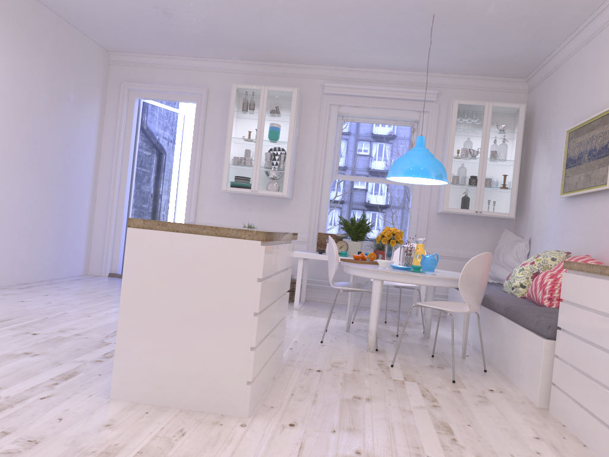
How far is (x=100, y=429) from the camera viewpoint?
209 centimetres

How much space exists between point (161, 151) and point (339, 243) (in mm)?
3110

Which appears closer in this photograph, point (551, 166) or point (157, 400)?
point (157, 400)

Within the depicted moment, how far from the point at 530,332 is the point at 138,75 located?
5.77 meters

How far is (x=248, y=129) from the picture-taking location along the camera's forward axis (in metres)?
6.34

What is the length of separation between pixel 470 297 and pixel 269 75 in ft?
14.2

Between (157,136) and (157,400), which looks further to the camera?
(157,136)

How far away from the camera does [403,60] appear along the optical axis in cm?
609

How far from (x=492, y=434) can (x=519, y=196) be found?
4424mm

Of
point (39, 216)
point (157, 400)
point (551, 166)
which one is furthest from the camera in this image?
point (39, 216)

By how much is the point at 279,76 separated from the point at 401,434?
525cm

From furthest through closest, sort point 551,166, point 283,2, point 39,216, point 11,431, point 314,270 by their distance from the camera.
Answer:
point 314,270, point 39,216, point 551,166, point 283,2, point 11,431

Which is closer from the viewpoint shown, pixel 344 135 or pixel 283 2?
pixel 283 2

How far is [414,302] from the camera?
20.2ft

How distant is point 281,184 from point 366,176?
1158mm

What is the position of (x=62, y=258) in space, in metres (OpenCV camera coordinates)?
(-2.90, 0.36, 6.30)

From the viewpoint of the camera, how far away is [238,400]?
7.80 feet

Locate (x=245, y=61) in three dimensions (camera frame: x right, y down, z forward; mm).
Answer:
(-743, -2115, 6685)

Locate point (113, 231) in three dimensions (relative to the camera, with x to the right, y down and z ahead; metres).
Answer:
(-2.51, 0.04, 6.93)

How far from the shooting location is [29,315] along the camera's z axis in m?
4.06

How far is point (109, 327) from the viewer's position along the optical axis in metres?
3.92

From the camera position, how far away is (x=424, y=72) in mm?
6440

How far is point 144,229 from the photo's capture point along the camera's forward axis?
2.44 meters
